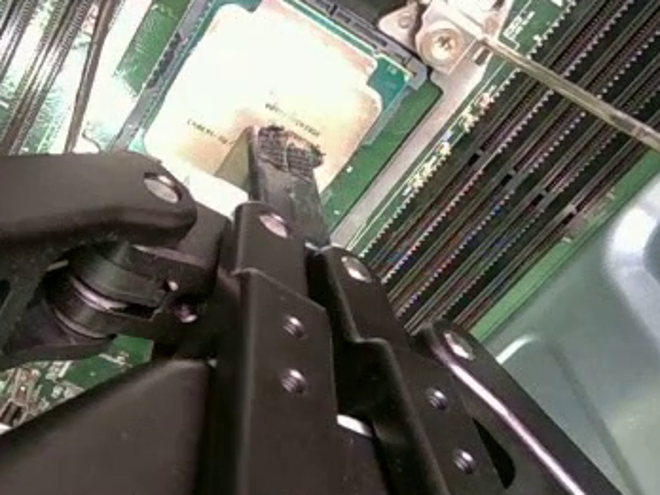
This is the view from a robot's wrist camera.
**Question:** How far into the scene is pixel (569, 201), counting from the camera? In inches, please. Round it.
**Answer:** 8 in.

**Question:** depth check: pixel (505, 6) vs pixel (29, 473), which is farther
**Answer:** Pixel (505, 6).

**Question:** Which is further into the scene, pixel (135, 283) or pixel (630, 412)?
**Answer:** Pixel (630, 412).

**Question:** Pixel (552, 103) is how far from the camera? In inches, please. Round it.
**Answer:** 7 in.

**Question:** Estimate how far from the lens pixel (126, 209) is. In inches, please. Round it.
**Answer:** 4 in.

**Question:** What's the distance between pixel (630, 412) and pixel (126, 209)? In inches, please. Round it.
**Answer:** 5 in.

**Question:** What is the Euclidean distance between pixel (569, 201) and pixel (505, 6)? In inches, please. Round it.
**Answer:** 2 in.

